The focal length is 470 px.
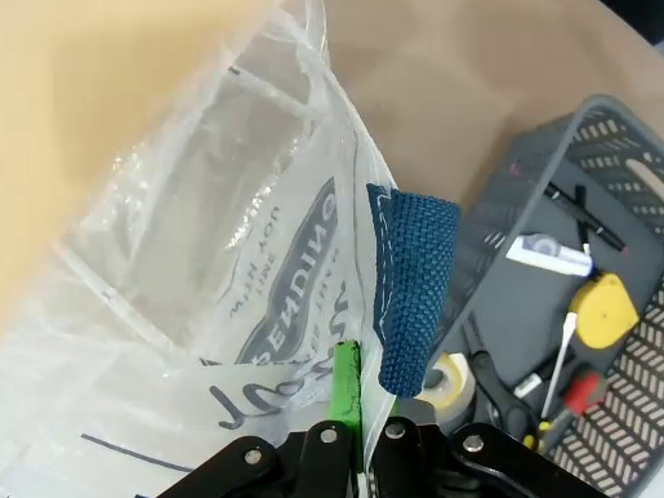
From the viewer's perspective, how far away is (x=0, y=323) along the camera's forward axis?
14.70 inches

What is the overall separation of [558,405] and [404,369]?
13.80 inches

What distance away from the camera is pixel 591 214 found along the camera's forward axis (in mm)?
363

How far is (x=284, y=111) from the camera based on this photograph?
1.116ft

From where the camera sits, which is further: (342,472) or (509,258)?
(509,258)

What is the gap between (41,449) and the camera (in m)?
0.387

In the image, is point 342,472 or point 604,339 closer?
point 342,472

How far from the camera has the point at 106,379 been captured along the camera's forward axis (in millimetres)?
357

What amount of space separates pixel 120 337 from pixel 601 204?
43.2cm

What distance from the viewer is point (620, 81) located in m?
0.370

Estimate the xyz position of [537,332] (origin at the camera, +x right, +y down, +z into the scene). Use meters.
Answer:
(0.182, 0.073, 0.384)

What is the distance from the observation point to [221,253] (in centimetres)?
34.5

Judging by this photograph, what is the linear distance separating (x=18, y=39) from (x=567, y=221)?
21.30 inches

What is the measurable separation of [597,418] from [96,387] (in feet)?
1.479

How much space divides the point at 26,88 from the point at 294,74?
0.259 m

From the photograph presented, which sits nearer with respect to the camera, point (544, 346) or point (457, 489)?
point (457, 489)

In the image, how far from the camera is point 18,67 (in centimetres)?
35.4

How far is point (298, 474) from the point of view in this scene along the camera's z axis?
0.091 meters

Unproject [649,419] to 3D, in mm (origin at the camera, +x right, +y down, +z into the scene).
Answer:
(262, 137, 304)

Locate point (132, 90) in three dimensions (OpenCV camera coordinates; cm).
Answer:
(-17.0, -13.7, 36.1)

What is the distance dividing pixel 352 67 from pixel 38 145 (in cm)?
28.9
